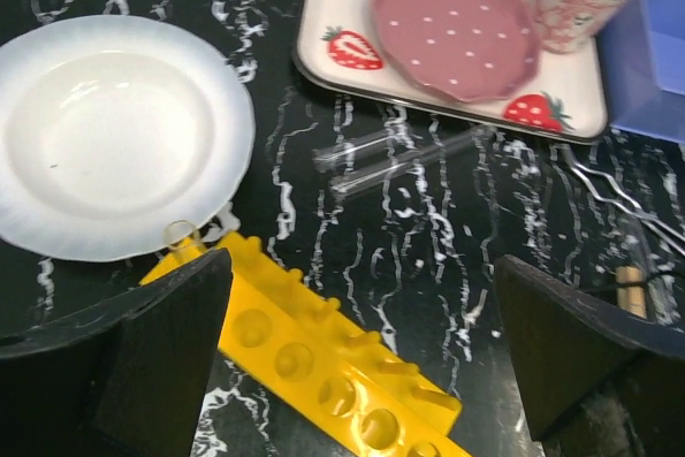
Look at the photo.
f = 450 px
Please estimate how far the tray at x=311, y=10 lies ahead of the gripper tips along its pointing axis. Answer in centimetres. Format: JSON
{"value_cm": 36.6}
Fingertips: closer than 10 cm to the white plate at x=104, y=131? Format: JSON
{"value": false}
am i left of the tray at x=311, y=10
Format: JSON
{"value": false}
